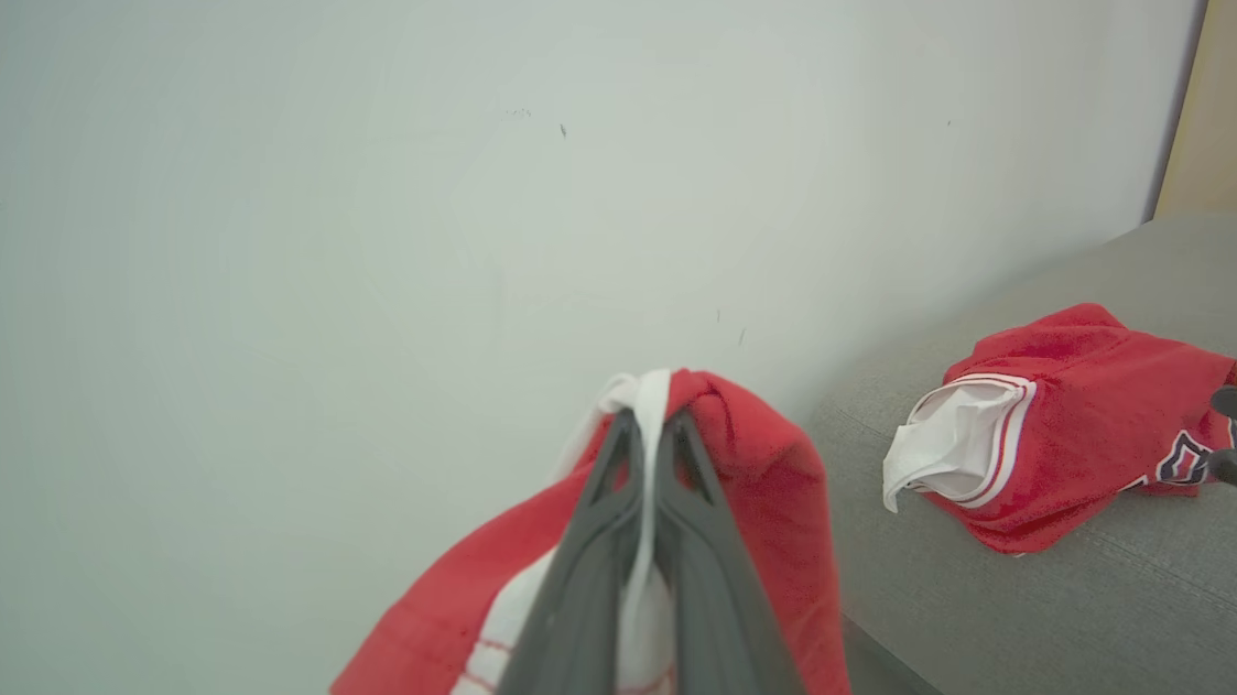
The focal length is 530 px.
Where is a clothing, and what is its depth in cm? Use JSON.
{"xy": [1065, 420], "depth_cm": 36.1}
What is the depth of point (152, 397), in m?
0.35
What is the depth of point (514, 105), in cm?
40.7
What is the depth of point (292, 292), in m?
0.37
